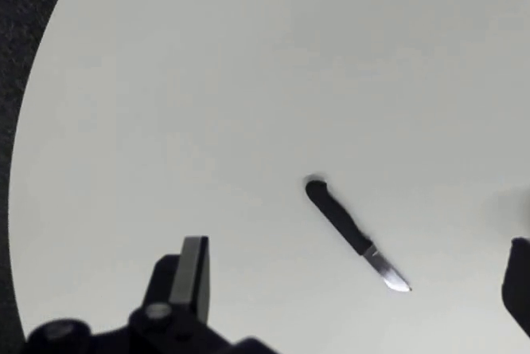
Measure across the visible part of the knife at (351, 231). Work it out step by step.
Physical size ≈ 17.4 cm
Endpoints: (307, 177), (401, 291)
Size in pixels = √((401 − 307)² + (291 − 177)²) = 148 px
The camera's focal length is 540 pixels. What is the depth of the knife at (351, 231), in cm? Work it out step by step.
Distance from the camera = focal length × physical size ÷ size in pixels = 540 × 17.4 ÷ 148 = 63.5 cm
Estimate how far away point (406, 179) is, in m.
0.584
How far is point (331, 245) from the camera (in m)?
0.613
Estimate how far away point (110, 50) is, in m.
0.561
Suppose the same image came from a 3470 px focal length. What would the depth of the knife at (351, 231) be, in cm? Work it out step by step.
Distance from the camera = focal length × physical size ÷ size in pixels = 3470 × 17.4 ÷ 148 = 408.0 cm
